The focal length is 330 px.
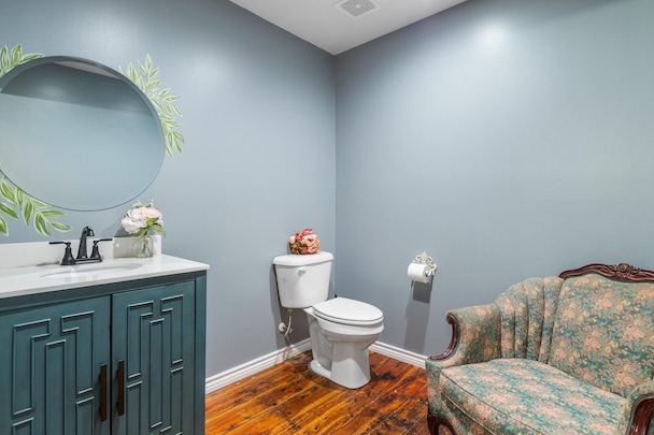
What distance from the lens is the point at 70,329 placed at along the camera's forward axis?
1132mm

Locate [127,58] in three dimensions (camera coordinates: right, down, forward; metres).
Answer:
(-1.06, -0.85, 1.74)

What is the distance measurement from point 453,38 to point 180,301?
7.62 feet

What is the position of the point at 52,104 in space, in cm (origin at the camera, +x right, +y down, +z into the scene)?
(-132, -54, 156)

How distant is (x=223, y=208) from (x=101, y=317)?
1049 millimetres

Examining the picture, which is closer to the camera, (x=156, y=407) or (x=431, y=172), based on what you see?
(x=156, y=407)

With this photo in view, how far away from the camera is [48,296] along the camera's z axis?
1086 millimetres

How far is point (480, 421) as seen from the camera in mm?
1264

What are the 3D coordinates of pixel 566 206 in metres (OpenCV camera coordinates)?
(1.32, -0.06, 1.86)

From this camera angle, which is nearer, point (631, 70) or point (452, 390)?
point (452, 390)

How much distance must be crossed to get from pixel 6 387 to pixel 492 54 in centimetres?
280

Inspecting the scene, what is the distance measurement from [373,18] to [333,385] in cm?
255

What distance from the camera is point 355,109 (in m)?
2.80

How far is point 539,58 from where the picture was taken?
76.0 inches

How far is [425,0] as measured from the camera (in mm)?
2169

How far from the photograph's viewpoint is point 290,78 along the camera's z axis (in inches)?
101

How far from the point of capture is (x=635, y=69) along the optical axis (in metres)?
1.66

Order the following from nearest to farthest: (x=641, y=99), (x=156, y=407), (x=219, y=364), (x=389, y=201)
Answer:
(x=156, y=407)
(x=641, y=99)
(x=219, y=364)
(x=389, y=201)

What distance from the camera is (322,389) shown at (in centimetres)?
211

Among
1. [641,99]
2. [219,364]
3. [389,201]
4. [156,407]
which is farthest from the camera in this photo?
[389,201]

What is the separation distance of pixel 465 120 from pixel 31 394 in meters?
2.52

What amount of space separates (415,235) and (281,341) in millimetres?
1296
